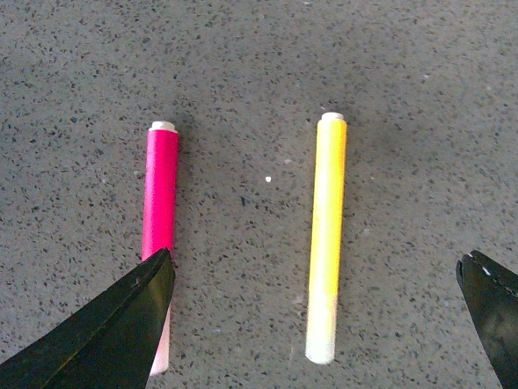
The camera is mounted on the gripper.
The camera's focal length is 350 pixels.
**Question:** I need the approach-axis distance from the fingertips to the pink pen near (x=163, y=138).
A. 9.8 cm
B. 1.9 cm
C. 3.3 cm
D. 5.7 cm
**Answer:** A

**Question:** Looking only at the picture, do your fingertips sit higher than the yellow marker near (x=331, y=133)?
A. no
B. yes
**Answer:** A

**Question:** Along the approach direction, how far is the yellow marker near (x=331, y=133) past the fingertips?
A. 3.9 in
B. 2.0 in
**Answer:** A

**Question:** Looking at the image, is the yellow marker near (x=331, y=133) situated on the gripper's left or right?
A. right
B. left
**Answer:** A

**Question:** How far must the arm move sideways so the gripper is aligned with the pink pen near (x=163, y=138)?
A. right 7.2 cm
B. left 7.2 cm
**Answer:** B

